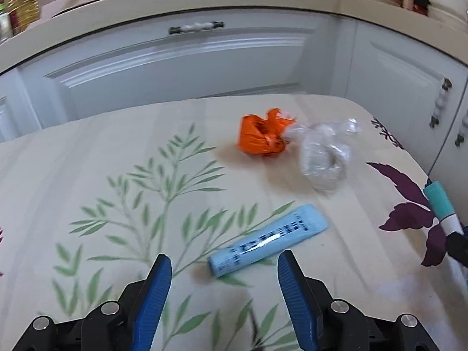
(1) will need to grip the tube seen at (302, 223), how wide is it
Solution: The tube seen at (302, 223): about 1.7 centimetres.
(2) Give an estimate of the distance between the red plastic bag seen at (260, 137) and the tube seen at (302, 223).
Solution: Somewhere around 8.2 centimetres.
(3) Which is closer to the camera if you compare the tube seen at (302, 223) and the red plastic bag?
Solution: It's the tube.
